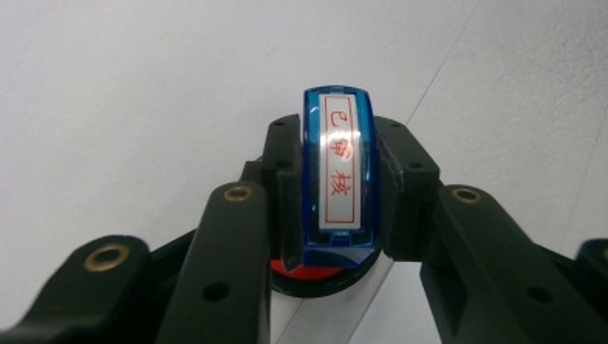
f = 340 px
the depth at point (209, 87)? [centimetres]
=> 18.3 centimetres
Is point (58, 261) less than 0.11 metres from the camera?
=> Nope
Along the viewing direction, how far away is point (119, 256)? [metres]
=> 0.063 metres
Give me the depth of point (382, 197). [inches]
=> 3.6 inches
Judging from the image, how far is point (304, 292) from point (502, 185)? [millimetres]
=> 113 millimetres
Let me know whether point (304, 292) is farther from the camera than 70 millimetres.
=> Yep
